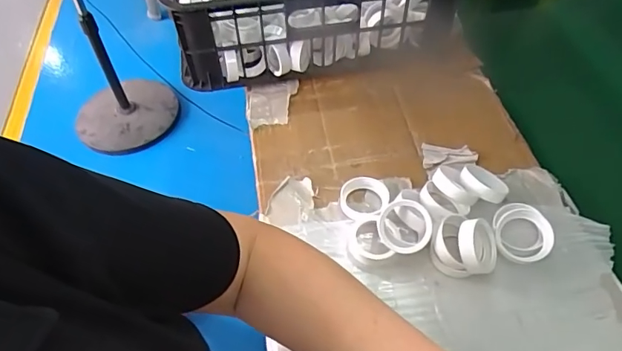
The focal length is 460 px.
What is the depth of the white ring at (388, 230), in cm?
46.0
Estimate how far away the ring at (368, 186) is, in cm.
52.0
